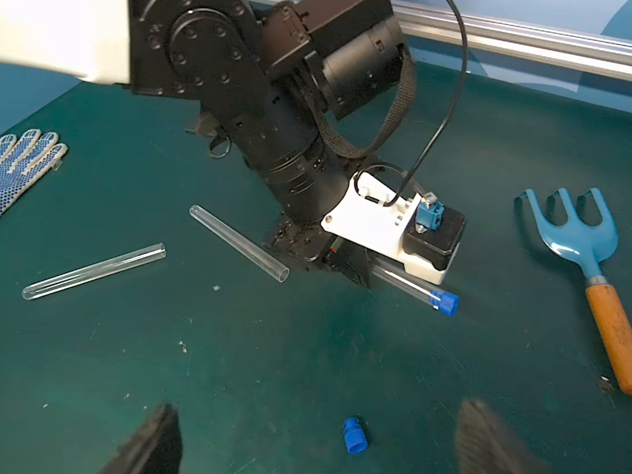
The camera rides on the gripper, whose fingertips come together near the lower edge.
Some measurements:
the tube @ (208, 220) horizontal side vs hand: left
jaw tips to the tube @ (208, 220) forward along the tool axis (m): 0.35
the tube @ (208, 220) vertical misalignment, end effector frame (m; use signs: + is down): 0.14
